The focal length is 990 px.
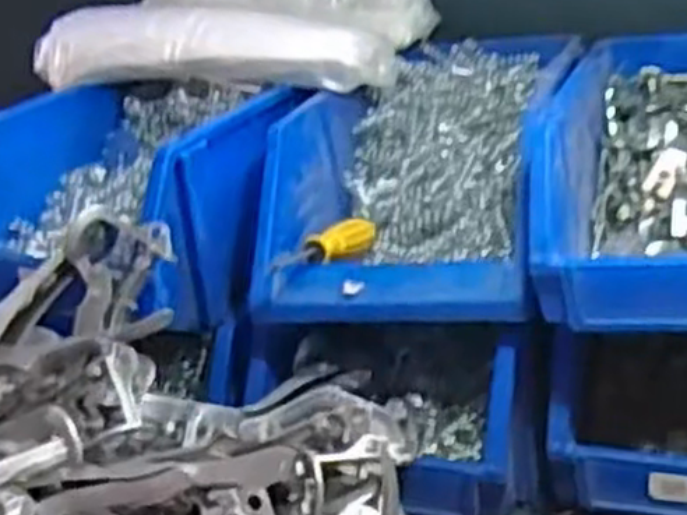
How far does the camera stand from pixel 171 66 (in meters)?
0.840

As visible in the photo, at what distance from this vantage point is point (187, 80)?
874 mm

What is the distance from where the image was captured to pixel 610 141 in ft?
2.436

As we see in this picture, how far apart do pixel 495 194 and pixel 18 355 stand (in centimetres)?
34.8

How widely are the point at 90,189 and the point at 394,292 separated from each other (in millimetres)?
306

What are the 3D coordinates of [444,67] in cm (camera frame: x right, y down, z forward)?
(8.8, -16.3, 85.3)

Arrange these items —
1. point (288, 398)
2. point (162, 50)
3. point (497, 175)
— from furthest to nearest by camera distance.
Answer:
point (162, 50) → point (497, 175) → point (288, 398)

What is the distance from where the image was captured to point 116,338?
25.22 inches

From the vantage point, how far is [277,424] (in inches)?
23.65

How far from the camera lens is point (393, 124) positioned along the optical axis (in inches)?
32.62

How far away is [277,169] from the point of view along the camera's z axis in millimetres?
713

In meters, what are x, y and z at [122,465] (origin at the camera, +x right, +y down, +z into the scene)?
(-0.129, 0.123, 0.605)

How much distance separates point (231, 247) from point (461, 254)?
0.172 metres

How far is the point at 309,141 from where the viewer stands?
0.759 meters

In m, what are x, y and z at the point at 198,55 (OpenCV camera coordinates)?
(-0.115, -0.163, 0.822)

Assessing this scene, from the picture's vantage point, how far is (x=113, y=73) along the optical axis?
2.848 feet

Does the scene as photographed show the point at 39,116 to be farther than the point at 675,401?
Yes

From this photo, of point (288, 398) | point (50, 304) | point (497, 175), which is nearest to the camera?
point (288, 398)

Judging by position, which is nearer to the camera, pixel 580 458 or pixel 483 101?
pixel 580 458

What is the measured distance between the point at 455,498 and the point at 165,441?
18.9 centimetres

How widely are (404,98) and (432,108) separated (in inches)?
1.30

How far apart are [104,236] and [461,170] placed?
269mm

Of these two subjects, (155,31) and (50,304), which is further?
(155,31)
